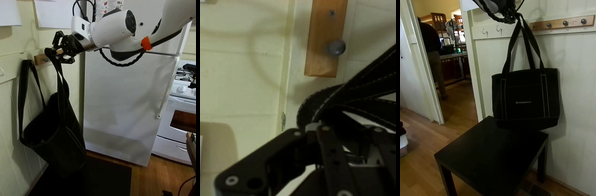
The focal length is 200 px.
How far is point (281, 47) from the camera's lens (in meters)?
0.267

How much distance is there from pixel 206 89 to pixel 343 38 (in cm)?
19.6

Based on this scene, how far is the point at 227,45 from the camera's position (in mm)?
240

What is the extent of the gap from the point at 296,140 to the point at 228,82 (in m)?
0.169

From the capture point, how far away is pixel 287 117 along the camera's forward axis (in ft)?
0.896

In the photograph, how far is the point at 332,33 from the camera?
254mm

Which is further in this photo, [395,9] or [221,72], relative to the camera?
[395,9]

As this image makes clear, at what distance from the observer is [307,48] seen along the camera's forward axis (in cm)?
25.7

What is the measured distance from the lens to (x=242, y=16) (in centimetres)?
23.9

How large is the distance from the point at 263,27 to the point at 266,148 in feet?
0.622

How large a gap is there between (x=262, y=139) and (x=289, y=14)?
177 mm

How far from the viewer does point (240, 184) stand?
8.1 cm

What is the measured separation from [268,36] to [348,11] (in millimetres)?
116

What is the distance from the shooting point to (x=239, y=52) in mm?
248

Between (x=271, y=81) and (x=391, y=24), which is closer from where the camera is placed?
(x=271, y=81)

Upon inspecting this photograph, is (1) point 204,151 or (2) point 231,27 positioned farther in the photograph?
(1) point 204,151

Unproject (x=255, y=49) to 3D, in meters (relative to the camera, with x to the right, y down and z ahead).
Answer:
(-0.055, -0.062, 0.254)

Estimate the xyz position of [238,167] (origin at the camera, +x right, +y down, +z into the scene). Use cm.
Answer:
(-2.7, 3.2, 9.0)

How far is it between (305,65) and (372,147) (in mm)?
174

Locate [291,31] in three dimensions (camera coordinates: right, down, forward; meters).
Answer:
(-0.008, -0.084, 0.251)

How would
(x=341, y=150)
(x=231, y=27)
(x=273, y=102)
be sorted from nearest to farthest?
(x=341, y=150) < (x=231, y=27) < (x=273, y=102)

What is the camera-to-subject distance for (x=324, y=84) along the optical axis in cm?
28.5

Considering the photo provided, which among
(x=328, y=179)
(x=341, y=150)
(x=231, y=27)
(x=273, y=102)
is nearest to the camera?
(x=328, y=179)
